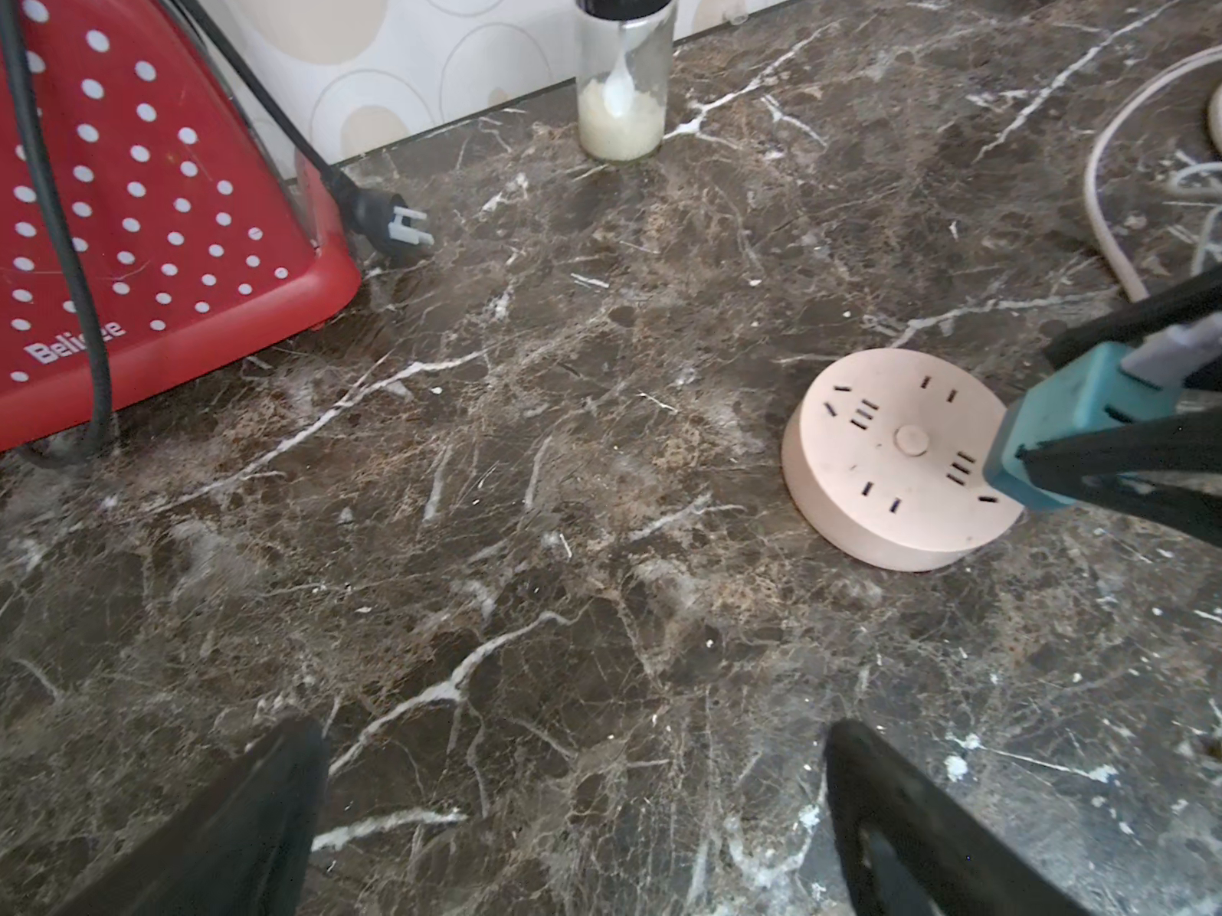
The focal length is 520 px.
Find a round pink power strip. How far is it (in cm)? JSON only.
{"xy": [895, 423], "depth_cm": 24.6}
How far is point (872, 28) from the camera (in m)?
0.435
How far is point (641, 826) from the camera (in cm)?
21.0
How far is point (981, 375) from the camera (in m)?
0.287
